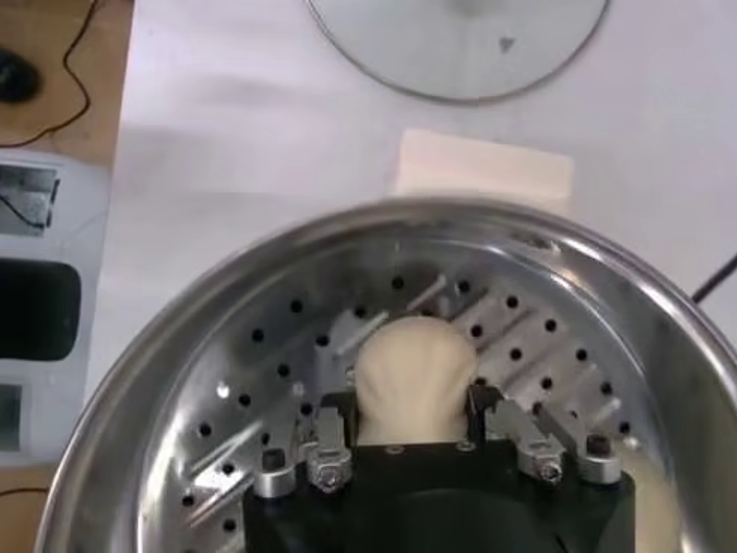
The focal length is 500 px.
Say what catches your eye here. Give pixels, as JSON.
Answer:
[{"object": "steamed baozi", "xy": [413, 376]}]

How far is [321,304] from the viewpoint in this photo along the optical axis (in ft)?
0.85

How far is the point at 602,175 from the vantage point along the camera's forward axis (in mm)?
414

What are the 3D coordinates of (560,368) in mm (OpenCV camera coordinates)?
(104, 50, 262)

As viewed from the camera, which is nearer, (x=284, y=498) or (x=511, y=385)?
(x=284, y=498)

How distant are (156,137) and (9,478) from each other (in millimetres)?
1038

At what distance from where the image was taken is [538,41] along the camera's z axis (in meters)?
0.41

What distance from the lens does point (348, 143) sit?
0.41 meters

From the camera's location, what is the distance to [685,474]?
0.23 m

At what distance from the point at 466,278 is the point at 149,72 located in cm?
32.5

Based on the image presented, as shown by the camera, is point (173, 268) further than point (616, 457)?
Yes

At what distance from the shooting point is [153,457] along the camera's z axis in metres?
0.24

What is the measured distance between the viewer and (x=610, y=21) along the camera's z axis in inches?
16.31

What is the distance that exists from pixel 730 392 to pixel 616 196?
0.847 ft

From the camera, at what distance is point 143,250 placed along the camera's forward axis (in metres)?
0.40

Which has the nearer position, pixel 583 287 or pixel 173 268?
pixel 583 287

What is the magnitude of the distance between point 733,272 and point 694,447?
0.877ft

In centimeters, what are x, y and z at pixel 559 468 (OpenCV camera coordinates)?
(5.7, 5.7, 14.5)
